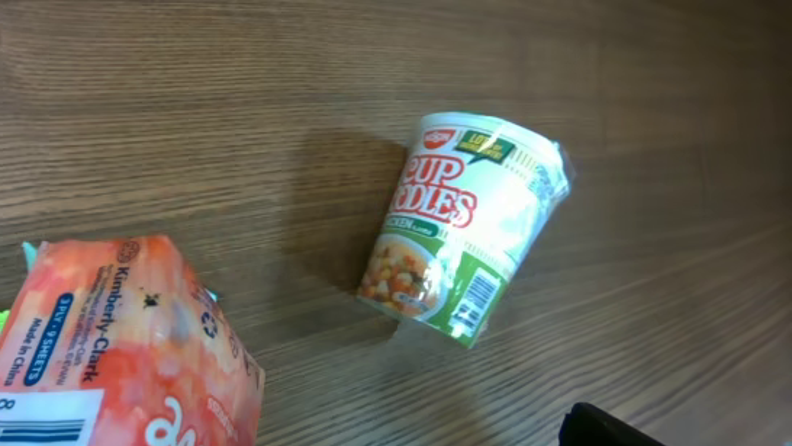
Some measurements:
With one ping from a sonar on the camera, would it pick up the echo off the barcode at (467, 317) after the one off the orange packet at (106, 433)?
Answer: Yes
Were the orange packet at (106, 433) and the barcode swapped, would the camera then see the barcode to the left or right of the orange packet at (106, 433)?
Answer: Left
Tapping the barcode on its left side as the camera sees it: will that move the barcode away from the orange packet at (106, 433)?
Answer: Yes
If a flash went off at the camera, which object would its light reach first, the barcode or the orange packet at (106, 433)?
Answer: The orange packet
